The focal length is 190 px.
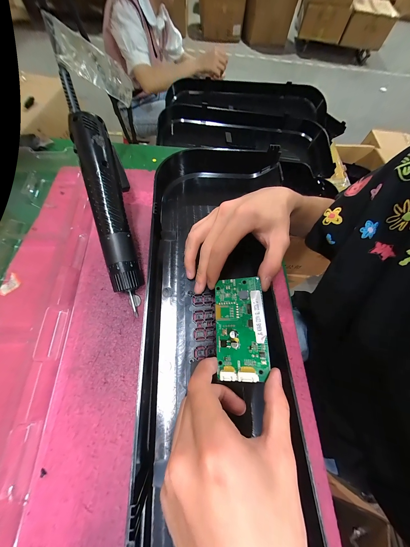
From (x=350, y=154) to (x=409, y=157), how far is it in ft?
4.45

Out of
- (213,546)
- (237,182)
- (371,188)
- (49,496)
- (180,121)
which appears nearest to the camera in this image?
(213,546)

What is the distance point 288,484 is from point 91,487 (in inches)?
6.22

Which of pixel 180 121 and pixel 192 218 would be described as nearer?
pixel 192 218

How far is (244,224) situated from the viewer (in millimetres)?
184

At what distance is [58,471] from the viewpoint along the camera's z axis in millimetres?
158

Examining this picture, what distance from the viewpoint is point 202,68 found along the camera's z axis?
0.84m

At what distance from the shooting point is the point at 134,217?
26.8cm

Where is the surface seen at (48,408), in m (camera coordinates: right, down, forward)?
(-0.144, 0.125, 0.173)

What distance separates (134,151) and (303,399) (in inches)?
17.44

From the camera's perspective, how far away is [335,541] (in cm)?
15.1

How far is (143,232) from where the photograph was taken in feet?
0.85

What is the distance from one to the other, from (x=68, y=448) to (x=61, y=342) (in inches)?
3.66

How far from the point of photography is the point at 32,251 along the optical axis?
0.776 ft

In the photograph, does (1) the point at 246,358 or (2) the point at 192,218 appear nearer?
(1) the point at 246,358

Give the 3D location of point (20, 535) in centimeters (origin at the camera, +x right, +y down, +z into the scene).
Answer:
(-13.8, 19.6, 14.1)

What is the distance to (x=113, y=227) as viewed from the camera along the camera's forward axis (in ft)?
0.66

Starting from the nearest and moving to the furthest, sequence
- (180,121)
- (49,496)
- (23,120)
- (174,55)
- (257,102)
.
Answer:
(49,496)
(180,121)
(257,102)
(23,120)
(174,55)

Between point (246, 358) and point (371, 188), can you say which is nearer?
point (246, 358)

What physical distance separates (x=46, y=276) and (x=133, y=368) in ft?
0.50

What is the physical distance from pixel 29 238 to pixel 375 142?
1859 millimetres

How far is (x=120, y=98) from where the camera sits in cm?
101.3

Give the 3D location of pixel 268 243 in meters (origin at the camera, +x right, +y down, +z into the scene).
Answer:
(0.068, -0.032, 0.200)
